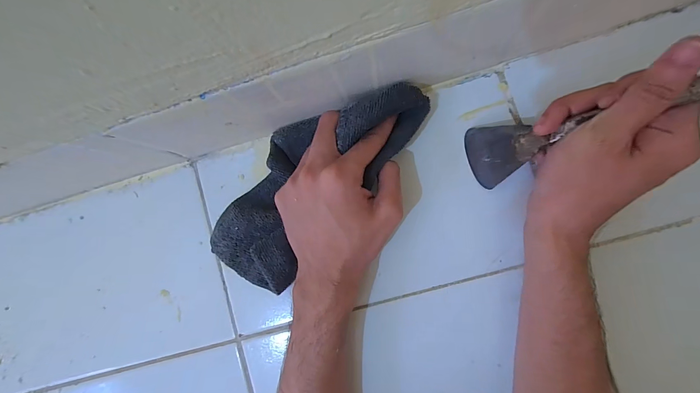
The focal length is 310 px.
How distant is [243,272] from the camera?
0.967ft

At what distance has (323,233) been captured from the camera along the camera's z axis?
0.776ft

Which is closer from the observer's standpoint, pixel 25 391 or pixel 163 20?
pixel 163 20

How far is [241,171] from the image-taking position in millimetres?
308

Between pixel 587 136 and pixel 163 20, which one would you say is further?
pixel 587 136

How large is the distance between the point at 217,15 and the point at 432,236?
0.22 metres

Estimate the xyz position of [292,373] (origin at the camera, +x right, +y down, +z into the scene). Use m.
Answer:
(-0.044, 0.137, 0.244)

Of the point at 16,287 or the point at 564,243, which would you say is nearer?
the point at 564,243

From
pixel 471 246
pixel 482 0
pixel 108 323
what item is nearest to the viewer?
pixel 482 0

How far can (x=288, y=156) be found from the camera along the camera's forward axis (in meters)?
0.28

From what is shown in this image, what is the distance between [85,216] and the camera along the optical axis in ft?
1.10

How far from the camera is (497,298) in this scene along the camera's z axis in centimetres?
26.6

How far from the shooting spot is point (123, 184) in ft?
1.06

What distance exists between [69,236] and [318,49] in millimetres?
342

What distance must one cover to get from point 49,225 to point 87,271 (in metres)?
0.07

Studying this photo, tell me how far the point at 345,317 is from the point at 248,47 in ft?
0.64

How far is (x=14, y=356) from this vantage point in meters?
0.35

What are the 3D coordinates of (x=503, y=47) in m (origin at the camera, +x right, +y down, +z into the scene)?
(0.119, -0.115, 0.244)

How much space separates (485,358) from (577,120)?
0.20m

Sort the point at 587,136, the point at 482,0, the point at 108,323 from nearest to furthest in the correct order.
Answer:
1. the point at 482,0
2. the point at 587,136
3. the point at 108,323

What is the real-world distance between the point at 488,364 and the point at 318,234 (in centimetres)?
18.2

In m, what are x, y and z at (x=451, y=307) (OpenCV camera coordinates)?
(0.089, 0.097, 0.275)

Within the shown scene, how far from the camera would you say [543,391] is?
217 mm
